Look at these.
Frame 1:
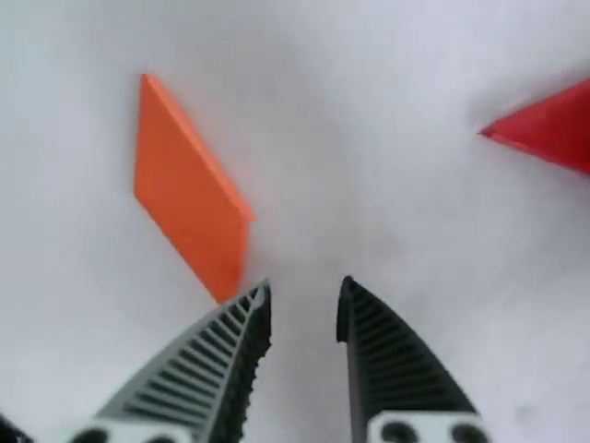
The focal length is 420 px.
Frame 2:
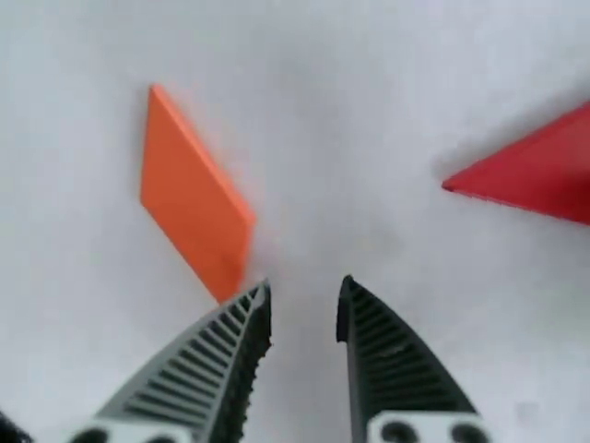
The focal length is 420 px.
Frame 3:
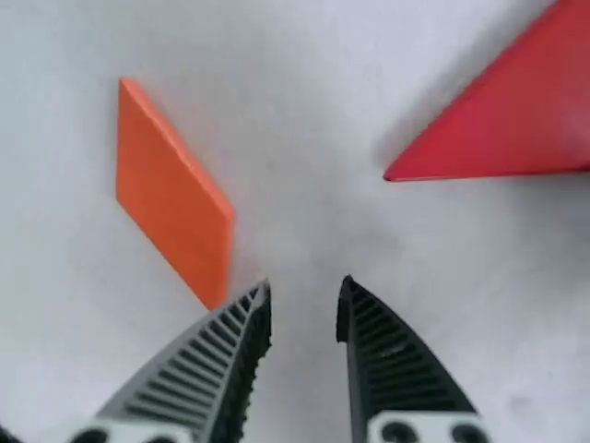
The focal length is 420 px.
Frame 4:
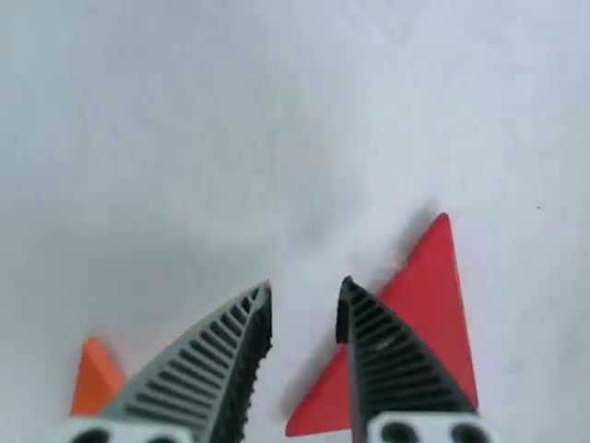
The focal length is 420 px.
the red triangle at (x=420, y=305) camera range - 16.4 centimeters
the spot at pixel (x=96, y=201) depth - 16.2 centimeters
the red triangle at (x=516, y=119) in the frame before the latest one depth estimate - 11.8 centimeters
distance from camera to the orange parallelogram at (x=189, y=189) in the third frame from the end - 13.3 centimeters
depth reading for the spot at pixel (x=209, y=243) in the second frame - 13.9 centimeters
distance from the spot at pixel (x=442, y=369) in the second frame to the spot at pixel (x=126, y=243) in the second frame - 10.7 centimeters
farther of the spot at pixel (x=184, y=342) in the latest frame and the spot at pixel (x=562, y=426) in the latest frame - the spot at pixel (x=562, y=426) in the latest frame
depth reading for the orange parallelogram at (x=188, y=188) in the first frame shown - 12.8 centimeters
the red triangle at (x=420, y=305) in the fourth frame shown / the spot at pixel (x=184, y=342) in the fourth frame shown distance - 10.0 centimeters
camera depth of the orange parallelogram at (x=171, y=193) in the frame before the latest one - 12.6 centimeters
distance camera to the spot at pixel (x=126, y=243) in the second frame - 14.3 centimeters
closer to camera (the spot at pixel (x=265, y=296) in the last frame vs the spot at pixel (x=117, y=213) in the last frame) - the spot at pixel (x=265, y=296) in the last frame
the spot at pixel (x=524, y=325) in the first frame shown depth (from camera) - 14.5 centimeters
